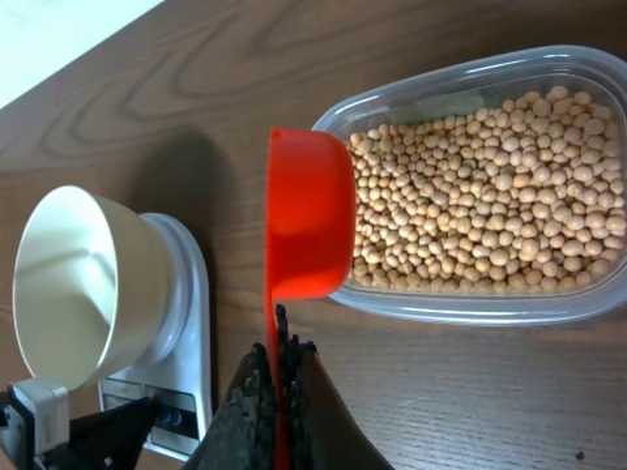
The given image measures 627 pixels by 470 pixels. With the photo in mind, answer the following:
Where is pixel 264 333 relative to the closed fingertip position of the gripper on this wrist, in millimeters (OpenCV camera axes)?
(-30, 45, 247)

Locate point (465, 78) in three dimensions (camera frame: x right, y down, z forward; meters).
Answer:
(0.072, -0.075, 0.210)

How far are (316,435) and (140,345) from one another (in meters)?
0.30

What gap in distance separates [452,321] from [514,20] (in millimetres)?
188

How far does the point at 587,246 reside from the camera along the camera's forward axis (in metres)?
0.19

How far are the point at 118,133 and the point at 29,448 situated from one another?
335mm

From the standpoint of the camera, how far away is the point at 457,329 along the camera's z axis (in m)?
0.27

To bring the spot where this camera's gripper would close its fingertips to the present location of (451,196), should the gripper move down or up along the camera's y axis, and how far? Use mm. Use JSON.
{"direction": "up", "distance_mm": 54}

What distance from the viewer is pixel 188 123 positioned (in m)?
0.41

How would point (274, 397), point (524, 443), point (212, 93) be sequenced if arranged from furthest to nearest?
point (212, 93) > point (524, 443) > point (274, 397)

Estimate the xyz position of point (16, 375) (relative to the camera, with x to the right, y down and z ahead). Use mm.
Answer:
(-422, 200, 557)

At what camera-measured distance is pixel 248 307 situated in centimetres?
35.2

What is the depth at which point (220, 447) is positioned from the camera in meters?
0.06

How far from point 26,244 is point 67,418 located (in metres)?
0.17

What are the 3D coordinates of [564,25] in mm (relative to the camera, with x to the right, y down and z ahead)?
(141, -119, 253)

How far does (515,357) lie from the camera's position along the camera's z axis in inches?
9.92

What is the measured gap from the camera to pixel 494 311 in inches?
7.78

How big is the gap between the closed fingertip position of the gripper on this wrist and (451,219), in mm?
156

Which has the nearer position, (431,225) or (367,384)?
(431,225)

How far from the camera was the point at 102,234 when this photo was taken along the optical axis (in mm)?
384

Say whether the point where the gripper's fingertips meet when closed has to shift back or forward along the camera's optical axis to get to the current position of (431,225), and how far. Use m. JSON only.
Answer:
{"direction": "forward", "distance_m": 0.132}

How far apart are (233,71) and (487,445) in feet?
1.14

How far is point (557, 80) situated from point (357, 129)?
9.7 cm

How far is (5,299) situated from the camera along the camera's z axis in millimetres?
590

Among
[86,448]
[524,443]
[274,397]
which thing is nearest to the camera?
[274,397]

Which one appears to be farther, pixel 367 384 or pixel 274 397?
pixel 367 384

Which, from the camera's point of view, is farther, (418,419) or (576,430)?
(418,419)
